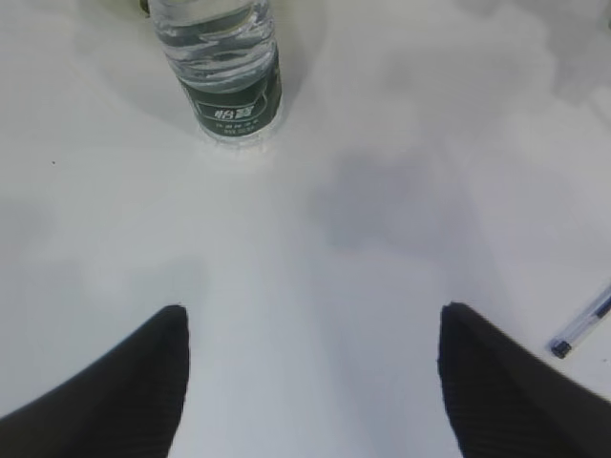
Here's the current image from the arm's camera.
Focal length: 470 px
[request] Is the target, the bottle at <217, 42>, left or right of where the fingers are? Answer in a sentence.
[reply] For the bottle at <217, 42>, it's left.
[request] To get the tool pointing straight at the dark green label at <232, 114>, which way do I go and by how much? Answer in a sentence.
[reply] 0.047 m to the left and 0.028 m up should do it.
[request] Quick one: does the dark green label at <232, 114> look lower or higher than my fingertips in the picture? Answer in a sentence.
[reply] The dark green label at <232, 114> is higher in the picture.
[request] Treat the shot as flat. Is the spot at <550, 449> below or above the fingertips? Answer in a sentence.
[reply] In the shot, the spot at <550, 449> is below the fingertips.
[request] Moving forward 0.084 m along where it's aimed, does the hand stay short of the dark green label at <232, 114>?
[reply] yep
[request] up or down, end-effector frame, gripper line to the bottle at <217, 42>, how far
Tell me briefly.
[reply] Target offset 0.068 m up.
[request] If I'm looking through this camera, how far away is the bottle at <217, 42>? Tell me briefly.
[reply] Close to 0.226 m.
